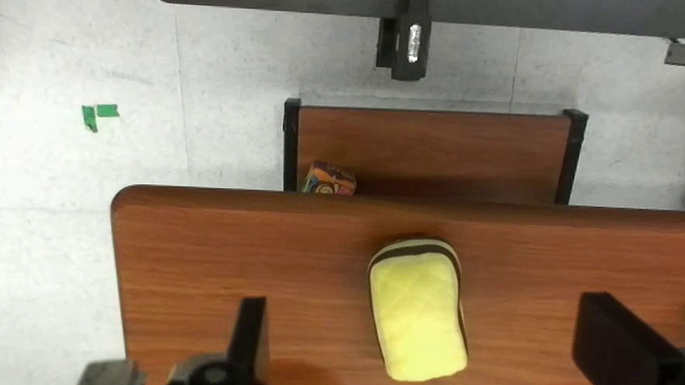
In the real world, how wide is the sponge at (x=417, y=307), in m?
Looks like 0.049 meters.
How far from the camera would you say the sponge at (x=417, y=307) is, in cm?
It's about 31.4 centimeters away.
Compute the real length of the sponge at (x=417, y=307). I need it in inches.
It's about 3.3 inches long.
